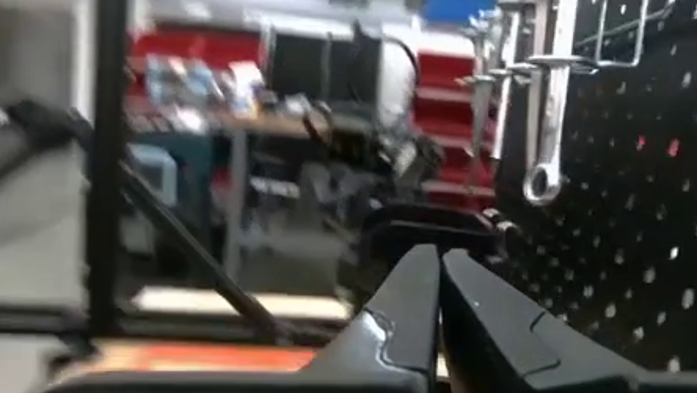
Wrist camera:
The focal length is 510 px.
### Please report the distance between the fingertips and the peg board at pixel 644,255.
about 5.3 inches

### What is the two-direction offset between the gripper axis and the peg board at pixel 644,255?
3.7 inches to the right, 1.8 inches down

